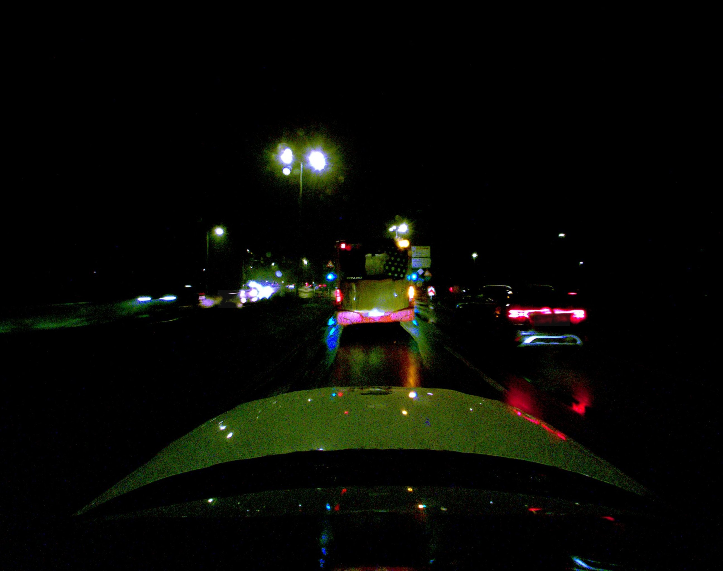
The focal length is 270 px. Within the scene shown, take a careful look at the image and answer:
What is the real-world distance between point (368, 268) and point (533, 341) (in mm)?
4616

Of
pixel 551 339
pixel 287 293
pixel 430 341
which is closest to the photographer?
pixel 551 339

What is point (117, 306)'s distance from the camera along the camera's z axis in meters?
18.1

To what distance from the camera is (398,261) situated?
27.2ft

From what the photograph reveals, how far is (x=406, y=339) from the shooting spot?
7.77 metres

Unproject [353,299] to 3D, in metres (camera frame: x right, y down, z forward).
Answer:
(-0.38, 0.46, 8.18)

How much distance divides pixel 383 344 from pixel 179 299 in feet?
53.4

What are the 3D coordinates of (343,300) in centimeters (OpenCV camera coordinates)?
(-70, 49, 822)

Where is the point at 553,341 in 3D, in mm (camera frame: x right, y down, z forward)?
(3588, 1090, 5183)

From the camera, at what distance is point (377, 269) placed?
8253 millimetres

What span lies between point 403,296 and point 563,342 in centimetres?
412

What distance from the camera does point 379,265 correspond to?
8.22m

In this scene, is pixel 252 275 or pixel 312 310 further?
pixel 312 310

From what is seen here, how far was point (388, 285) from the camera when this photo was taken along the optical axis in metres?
8.23

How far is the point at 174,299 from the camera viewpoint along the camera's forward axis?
58.2 feet

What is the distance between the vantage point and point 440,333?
8.37 metres

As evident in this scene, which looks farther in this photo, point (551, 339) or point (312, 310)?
point (312, 310)

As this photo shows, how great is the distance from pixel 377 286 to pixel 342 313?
1339mm

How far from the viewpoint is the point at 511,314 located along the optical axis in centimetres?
552

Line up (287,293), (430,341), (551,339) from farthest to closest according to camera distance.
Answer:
(287,293) → (430,341) → (551,339)

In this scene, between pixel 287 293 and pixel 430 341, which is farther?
pixel 287 293

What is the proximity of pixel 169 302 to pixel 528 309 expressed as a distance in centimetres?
2004

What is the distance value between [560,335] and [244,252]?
5177 centimetres
